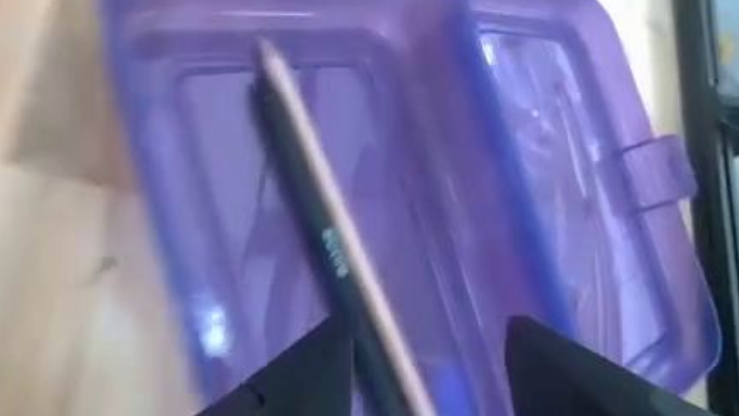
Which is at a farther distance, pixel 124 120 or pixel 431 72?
pixel 431 72

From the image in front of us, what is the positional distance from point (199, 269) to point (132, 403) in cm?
4.6

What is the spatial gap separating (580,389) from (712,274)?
1.036 feet

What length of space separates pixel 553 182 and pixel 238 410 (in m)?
0.256

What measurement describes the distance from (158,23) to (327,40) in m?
0.070

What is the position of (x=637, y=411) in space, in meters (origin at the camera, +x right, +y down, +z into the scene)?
(0.032, 0.025, 0.065)

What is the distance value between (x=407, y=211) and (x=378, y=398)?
78 millimetres

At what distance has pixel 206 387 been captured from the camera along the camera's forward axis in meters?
0.171

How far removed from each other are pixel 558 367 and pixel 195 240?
13.9cm

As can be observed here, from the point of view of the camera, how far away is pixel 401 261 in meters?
0.228

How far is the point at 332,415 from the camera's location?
82mm

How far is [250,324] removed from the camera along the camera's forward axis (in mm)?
190

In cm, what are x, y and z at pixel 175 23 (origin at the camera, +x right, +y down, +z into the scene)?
(-6.9, -6.5, 20.0)

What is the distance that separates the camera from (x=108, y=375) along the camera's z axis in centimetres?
16.7

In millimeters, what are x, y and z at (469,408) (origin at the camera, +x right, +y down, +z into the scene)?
(41, 82, 223)

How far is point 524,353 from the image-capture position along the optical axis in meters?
0.092

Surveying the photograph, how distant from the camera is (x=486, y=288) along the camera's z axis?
0.239 meters

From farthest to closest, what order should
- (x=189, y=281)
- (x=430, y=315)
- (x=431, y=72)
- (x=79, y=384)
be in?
(x=431, y=72)
(x=430, y=315)
(x=189, y=281)
(x=79, y=384)

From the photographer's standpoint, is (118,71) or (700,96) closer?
(118,71)

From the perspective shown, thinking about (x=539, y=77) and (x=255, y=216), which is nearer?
(x=255, y=216)

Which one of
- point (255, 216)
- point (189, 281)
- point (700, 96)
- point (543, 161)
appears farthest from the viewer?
point (700, 96)

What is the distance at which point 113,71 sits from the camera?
0.194 meters

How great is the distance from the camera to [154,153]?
0.187 m
